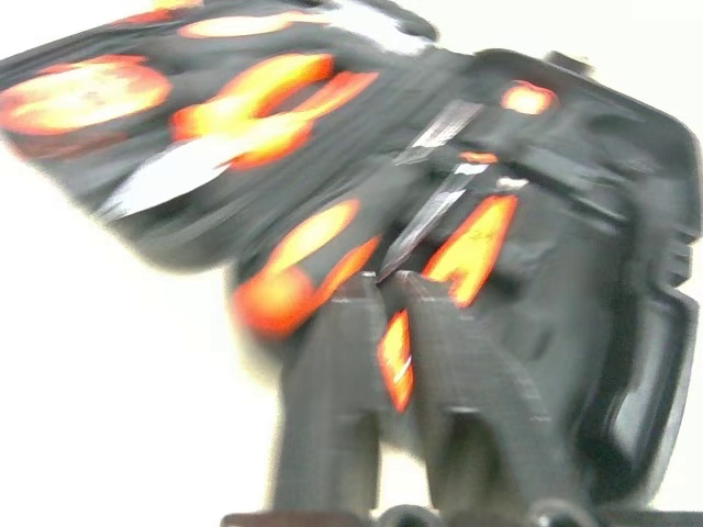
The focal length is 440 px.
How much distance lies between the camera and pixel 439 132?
215mm

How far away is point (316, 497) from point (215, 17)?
0.25 meters

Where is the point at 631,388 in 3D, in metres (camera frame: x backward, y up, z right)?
(-0.133, -0.038, 0.086)

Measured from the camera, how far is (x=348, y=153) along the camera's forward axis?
19.4cm

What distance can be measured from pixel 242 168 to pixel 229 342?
6.6 cm

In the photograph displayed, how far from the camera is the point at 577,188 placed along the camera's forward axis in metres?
0.21

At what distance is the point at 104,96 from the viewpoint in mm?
178

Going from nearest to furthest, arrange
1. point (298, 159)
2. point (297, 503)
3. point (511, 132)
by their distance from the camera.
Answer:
point (297, 503) → point (298, 159) → point (511, 132)

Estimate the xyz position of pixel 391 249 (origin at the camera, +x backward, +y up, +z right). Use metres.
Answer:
(-0.163, 0.006, 0.015)

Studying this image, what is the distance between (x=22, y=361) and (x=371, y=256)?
117 mm

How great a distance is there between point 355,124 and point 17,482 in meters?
0.18

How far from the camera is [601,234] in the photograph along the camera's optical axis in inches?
7.74

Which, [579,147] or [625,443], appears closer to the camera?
[625,443]

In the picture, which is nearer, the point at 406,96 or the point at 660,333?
the point at 660,333

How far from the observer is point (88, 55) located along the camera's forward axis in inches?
7.80

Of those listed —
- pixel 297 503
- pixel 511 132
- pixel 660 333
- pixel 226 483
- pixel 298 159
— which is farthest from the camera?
pixel 511 132

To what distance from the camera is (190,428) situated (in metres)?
0.13

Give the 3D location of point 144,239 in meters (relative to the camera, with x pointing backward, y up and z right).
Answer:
(-0.145, 0.009, -0.070)

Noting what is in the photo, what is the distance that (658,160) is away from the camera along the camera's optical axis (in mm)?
218

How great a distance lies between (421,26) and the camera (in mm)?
257

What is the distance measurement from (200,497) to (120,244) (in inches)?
3.66

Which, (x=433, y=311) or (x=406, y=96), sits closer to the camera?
(x=433, y=311)

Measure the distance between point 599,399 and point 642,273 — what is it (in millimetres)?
56
